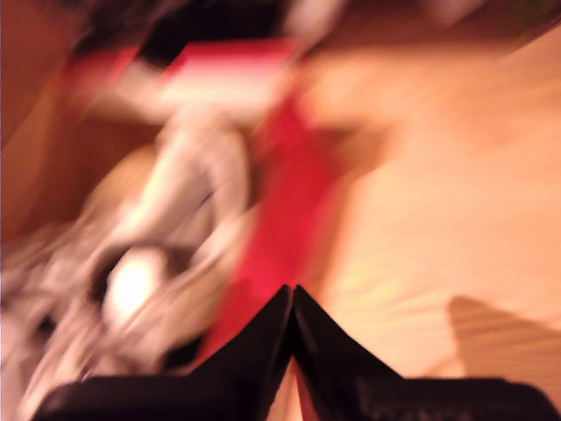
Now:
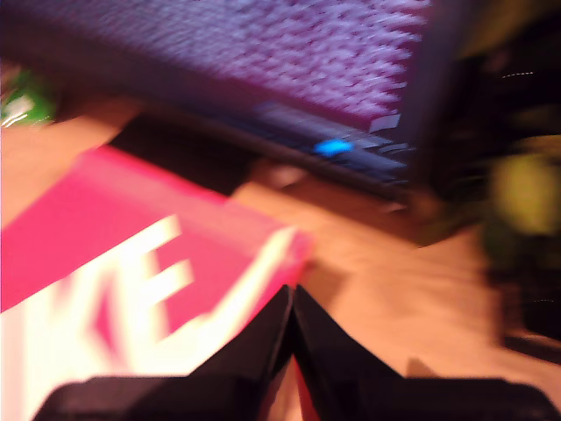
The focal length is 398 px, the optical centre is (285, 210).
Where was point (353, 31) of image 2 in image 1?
out of view
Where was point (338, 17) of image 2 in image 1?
out of view
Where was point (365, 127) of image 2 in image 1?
out of view
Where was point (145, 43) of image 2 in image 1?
out of view
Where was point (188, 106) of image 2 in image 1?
out of view
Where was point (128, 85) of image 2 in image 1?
out of view
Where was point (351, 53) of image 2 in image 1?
out of view
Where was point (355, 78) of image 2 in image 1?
out of view
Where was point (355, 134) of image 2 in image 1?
out of view
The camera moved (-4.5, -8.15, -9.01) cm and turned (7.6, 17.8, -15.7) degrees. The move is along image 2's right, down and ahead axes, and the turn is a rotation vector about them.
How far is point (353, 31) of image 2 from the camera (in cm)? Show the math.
Same point in image 1: out of view, so can't triangulate
Estimated depth ≈ 25.9 cm
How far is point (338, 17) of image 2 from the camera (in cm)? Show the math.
Same point in image 1: out of view, so can't triangulate
Estimated depth ≈ 25.6 cm
